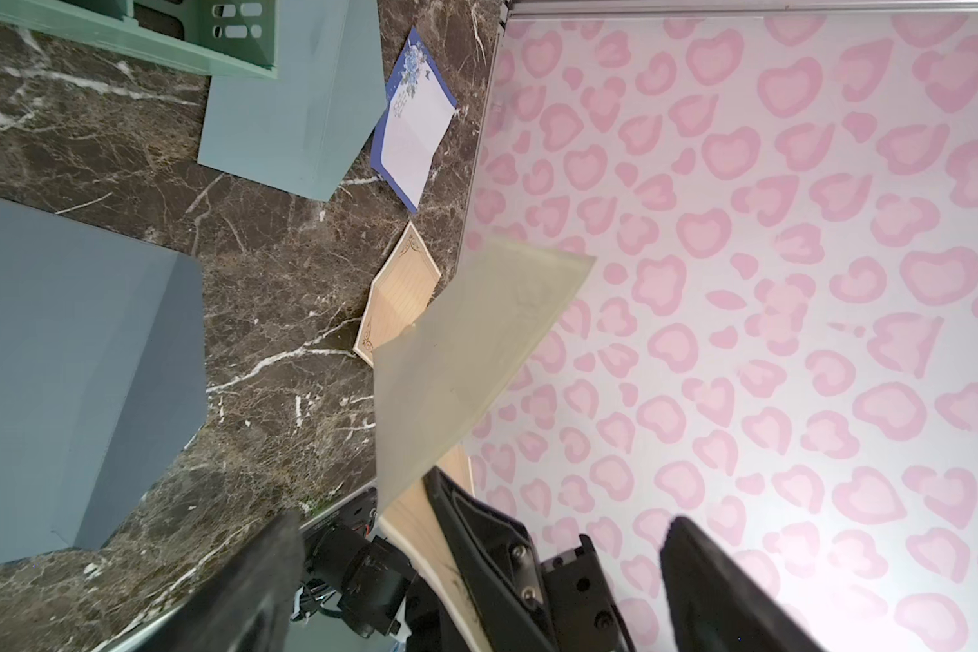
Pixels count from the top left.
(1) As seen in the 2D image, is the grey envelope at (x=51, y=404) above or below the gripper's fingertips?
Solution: above
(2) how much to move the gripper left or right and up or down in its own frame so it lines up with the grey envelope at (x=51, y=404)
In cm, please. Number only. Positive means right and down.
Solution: [-29.0, 10.6]
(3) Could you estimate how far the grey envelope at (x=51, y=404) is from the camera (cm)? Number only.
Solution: 29.2
